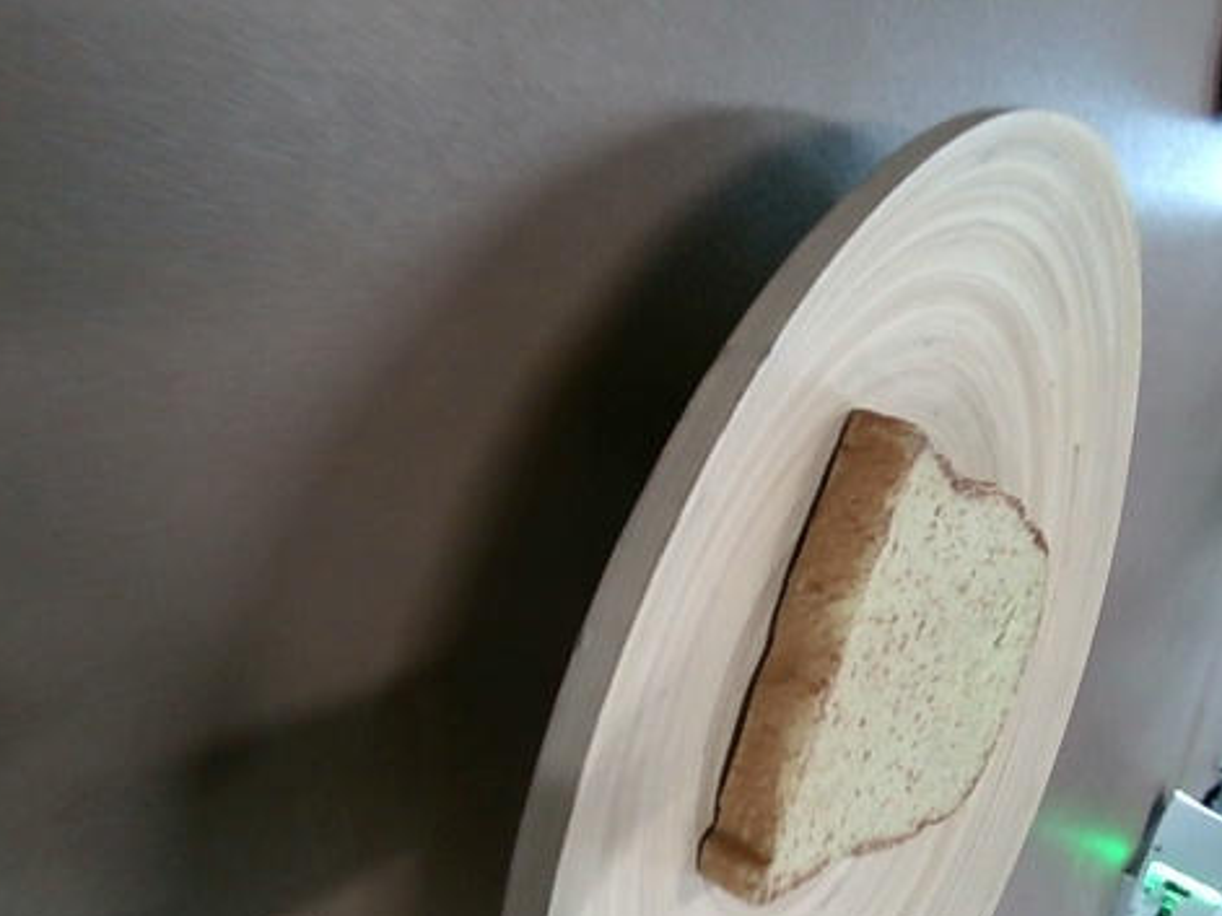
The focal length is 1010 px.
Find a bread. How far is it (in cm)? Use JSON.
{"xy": [883, 665], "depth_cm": 25.9}
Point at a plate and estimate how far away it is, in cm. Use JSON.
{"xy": [924, 393], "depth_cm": 25.9}
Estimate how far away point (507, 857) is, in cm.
21.4
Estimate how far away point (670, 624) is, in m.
0.180
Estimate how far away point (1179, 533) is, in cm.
74.1
